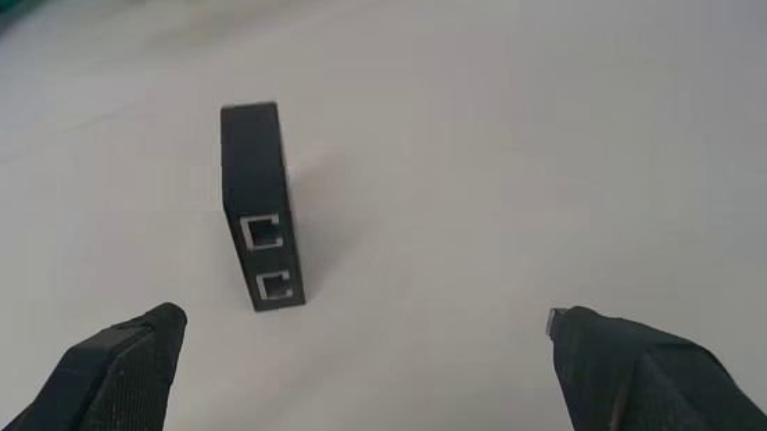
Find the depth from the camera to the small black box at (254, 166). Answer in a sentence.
The distance from the camera to the small black box at (254, 166) is 16.8 cm.
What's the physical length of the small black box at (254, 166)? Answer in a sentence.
The object referred to as the small black box at (254, 166) is roughly 7.0 cm long.
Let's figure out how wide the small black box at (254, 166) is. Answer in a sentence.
The breadth of the small black box at (254, 166) is about 2.0 cm.
